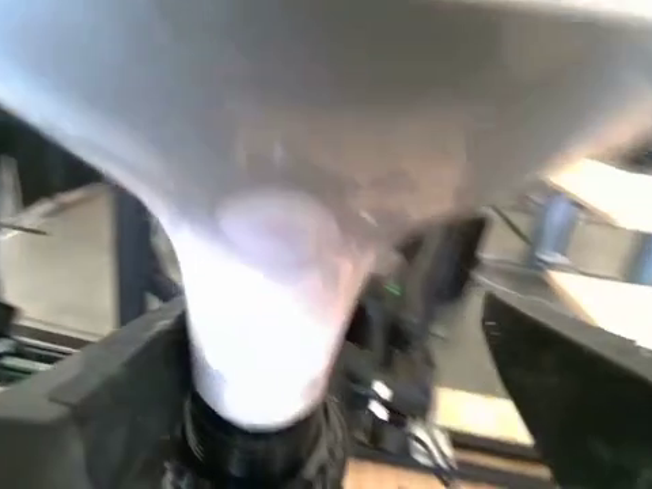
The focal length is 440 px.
What distance separates pixel (576, 409) from pixel (254, 317), in millimeters? A rough figure will do.

Around 61 mm.

Pixel (162, 394) — depth, in millimeters? A rough figure will do.

Roughly 85 mm from the viewpoint.

Depth estimate for pixel (505, 367), please. Report lengths in millimeters. A rough figure will do.

Pixel (505, 367) sits about 100 mm away.

Which of pixel (576, 409) and pixel (467, 429) is at the greater distance from the camera?

Pixel (467, 429) is farther.

Does pixel (254, 317) sit beyond the 100 mm mark from the camera?

no

Tell me how far into the scene pixel (143, 435) sits, measured from the camera. Report lengths in millimeters. A rough figure will do.

The camera is 77 mm from pixel (143, 435).

How far is pixel (602, 402) from me, looking through this camera, in millimeters? A rough figure will do.

Its depth is about 75 mm.

